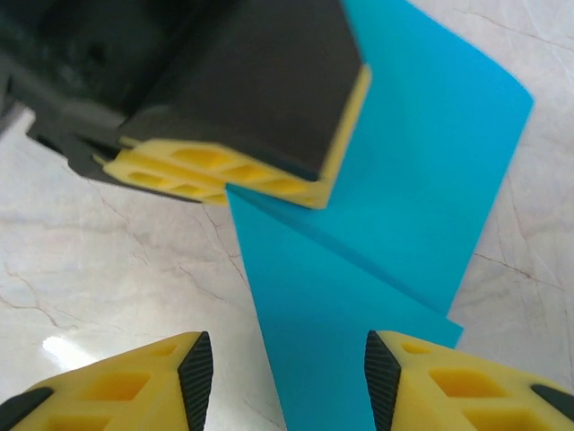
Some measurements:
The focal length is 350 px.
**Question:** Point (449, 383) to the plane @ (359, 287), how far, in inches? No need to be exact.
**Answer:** 2 inches

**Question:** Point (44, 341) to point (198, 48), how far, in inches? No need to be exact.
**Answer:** 6 inches

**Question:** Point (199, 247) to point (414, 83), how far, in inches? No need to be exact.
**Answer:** 5 inches

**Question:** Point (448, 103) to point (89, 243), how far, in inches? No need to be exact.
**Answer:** 7 inches

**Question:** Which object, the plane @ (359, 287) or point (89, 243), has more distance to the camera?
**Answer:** point (89, 243)

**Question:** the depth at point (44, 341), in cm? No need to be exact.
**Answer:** 14 centimeters

